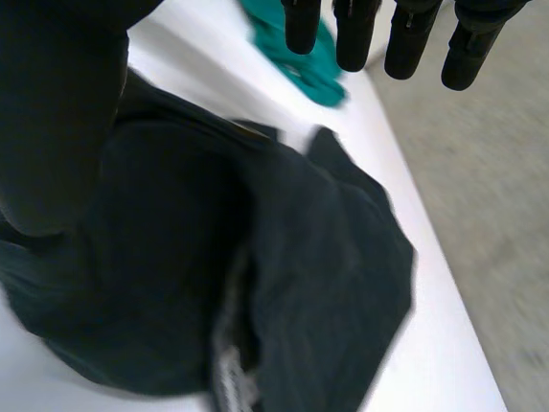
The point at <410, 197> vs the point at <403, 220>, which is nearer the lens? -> The point at <403, 220>
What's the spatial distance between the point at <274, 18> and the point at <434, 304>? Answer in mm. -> 501 millimeters
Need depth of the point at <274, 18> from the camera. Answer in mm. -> 545 millimeters
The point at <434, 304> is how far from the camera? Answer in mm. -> 593 millimeters
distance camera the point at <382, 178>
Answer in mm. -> 693 millimeters
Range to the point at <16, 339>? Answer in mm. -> 193 millimeters
